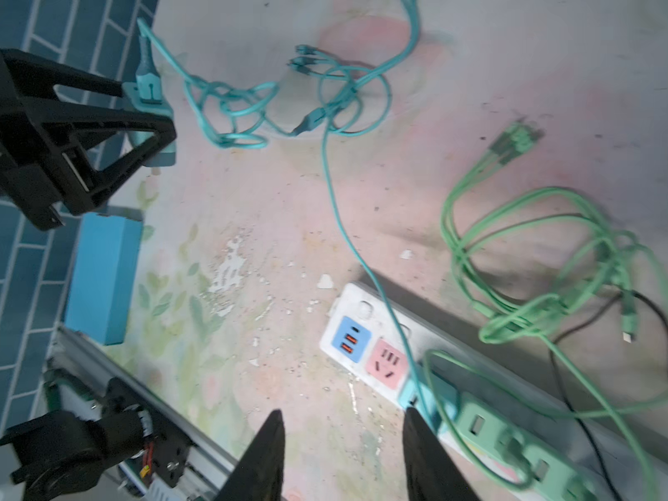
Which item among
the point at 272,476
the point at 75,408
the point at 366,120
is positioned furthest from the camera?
the point at 75,408

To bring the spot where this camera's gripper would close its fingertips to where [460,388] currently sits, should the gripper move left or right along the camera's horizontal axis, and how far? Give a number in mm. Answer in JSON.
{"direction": "right", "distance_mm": 109}

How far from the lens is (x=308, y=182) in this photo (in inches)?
14.40

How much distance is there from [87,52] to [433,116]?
1.937ft

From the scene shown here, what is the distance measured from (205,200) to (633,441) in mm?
522

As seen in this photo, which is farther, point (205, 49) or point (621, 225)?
point (205, 49)

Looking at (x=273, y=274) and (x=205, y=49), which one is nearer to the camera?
(x=273, y=274)

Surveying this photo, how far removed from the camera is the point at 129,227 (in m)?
0.48

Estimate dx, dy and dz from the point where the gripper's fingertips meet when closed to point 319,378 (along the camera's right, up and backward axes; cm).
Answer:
(-1.8, -8.8, -23.7)

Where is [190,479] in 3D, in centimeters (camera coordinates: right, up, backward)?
(-20.2, -30.2, -38.9)

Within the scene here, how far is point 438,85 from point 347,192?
0.472 feet

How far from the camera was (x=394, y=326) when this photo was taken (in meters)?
0.27

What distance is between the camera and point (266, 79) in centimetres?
41.5

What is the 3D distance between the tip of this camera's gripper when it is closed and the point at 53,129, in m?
0.20

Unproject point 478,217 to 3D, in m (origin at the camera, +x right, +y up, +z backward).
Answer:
(0.144, 0.030, -0.280)

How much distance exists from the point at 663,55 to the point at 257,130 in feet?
1.38

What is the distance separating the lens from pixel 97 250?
1.619ft

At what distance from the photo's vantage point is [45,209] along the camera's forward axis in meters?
0.17

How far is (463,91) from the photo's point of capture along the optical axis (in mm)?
300

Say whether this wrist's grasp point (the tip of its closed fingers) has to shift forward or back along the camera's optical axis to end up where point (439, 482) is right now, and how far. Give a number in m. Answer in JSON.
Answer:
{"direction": "back", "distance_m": 0.030}

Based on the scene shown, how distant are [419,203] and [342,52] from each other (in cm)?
21.4

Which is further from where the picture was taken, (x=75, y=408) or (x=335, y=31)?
(x=75, y=408)

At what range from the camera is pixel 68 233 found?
0.56m

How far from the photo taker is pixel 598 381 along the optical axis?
0.740 ft

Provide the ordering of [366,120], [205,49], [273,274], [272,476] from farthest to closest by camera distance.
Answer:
[205,49] → [273,274] → [366,120] → [272,476]

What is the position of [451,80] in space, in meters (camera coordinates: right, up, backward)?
(0.127, 0.169, -0.306)

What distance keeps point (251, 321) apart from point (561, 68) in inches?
16.65
